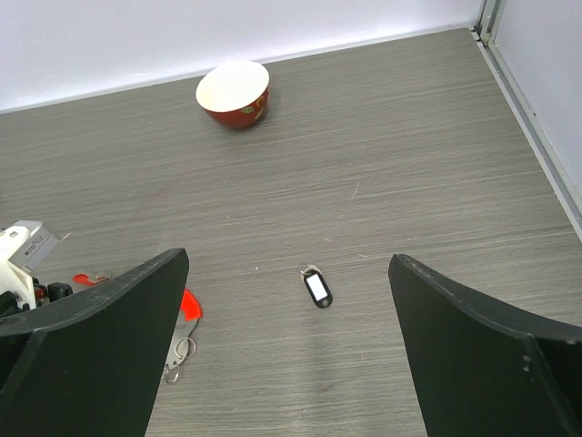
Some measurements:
**How far is the white label in front of your fingers, counting only the direction they point? [cm] A rough figure will do.**
13 cm

**Give me the side offset to the white label, measured from the fingertips. [cm] A rough figure will do.**
3 cm right

